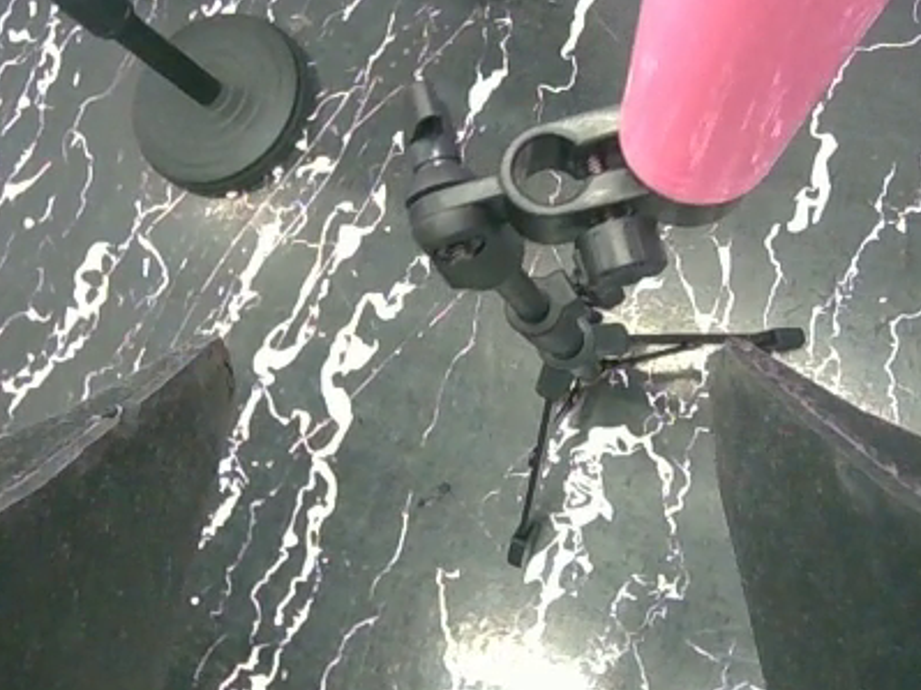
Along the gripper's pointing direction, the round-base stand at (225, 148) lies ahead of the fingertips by 11in.
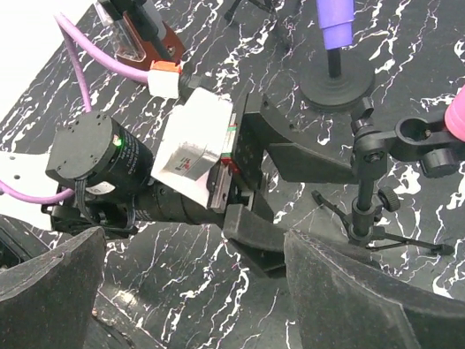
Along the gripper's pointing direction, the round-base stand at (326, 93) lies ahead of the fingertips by 14in.
